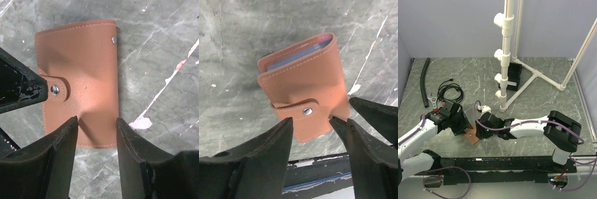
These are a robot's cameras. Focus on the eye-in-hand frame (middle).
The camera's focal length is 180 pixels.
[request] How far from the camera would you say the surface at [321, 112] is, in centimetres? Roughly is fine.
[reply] 19 cm
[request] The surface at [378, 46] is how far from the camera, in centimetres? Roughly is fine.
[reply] 19 cm
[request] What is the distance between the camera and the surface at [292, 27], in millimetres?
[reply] 154 mm
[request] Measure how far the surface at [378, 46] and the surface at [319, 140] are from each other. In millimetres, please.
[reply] 151 mm
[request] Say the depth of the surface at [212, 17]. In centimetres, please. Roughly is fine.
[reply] 13 cm
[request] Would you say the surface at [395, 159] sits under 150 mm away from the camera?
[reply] Yes
